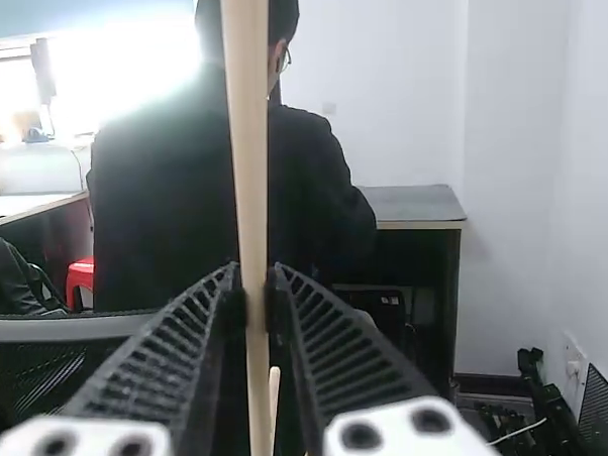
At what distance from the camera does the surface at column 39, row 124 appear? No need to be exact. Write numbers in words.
two hundred three centimetres
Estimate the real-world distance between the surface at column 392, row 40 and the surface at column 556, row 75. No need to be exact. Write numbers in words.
forty-nine centimetres
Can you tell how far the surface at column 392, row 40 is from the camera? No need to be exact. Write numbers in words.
one hundred forty-five centimetres
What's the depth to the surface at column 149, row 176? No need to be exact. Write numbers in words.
seventy-four centimetres
